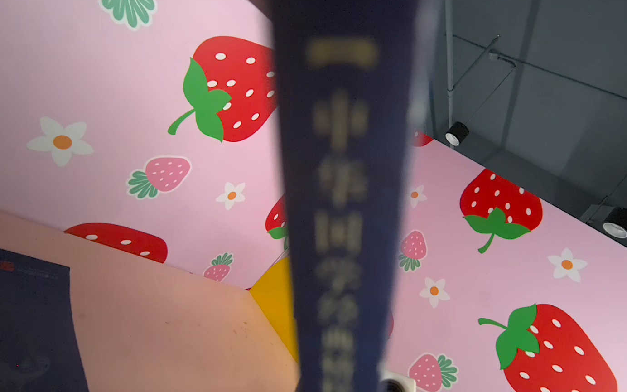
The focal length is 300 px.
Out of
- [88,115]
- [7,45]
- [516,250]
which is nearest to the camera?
[7,45]

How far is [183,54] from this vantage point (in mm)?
447

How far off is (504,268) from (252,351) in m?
0.55

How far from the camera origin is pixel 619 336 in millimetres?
499

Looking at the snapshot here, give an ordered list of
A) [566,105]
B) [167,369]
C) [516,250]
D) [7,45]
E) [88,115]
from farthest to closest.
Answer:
[566,105] > [516,250] > [88,115] > [7,45] > [167,369]

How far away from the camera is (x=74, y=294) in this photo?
0.23 metres

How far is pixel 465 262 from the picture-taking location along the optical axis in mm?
658

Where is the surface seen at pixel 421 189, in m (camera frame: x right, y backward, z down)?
(0.283, -0.776, -0.015)

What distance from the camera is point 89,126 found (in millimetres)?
427

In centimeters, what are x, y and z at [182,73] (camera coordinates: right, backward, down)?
(-18.8, -46.0, -16.6)

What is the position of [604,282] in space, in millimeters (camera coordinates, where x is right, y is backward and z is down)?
(557, -536, 155)

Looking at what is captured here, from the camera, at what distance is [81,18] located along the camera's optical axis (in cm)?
36.7

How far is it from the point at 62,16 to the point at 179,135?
7.26 inches

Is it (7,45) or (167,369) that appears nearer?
(167,369)

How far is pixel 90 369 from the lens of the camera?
0.622 ft

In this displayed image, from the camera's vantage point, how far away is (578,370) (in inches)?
19.95

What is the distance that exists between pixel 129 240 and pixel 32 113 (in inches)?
9.13

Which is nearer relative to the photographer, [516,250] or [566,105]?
[516,250]

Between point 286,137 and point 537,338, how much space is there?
71.7 centimetres

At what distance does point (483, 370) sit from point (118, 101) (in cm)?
75.1

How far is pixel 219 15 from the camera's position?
17.67 inches

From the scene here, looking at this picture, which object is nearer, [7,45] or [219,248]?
[7,45]

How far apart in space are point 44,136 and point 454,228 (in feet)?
2.44
